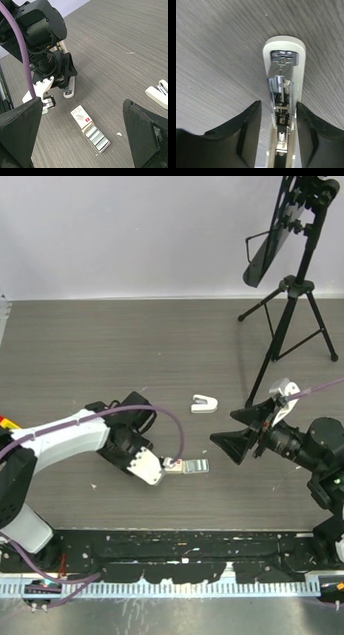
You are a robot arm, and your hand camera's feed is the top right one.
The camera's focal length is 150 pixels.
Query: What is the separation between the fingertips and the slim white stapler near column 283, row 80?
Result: 51 mm
